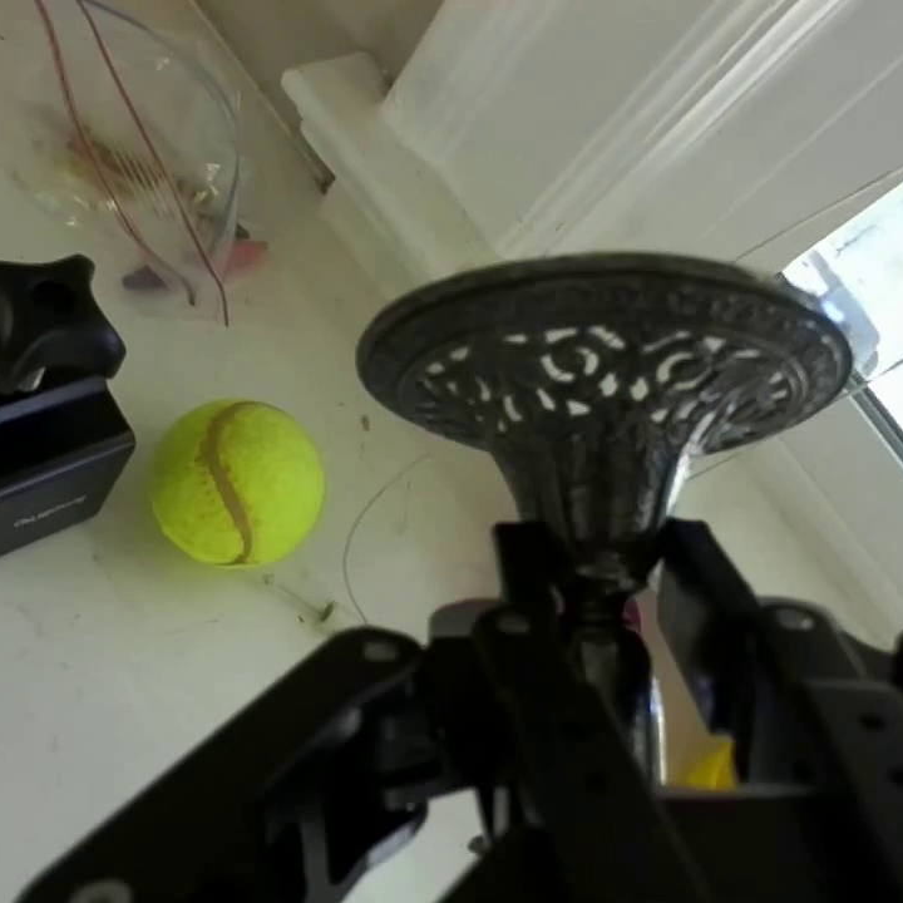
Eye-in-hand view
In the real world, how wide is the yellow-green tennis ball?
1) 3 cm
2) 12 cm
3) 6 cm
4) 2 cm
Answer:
3)
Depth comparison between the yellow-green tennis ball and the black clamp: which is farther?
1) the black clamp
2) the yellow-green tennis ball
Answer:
2)
